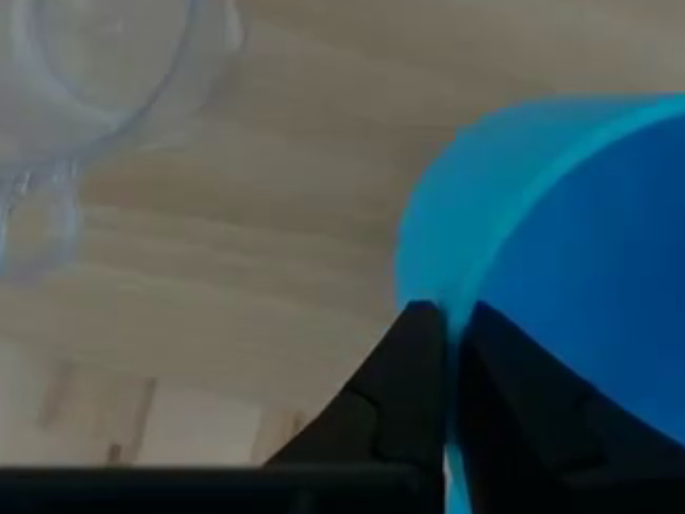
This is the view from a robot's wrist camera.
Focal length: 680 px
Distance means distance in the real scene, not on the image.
Input: Could you work out the distance between point x=574, y=407 and point x=395, y=38?
Output: 161 millimeters
Input: Compute the depth of point x=24, y=272 in camera coordinates.
Output: 219 millimeters
Input: Could you estimate how far point x=175, y=97 is from the camera?
Output: 210 millimeters
Input: What depth would a depth sensor at the camera report for point x=574, y=407?
Output: 69 millimeters
Input: Give the depth of point x=424, y=416 relative to the camera.
Output: 69 millimeters
Input: Tell me the distance between point x=24, y=399 and point x=175, y=97.
Output: 139 millimeters
Input: What's the spatial distance between point x=424, y=416 and point x=24, y=272?
Output: 185 millimeters
Input: How far away from the viewer does point x=395, y=38 sit?
Output: 207 millimeters
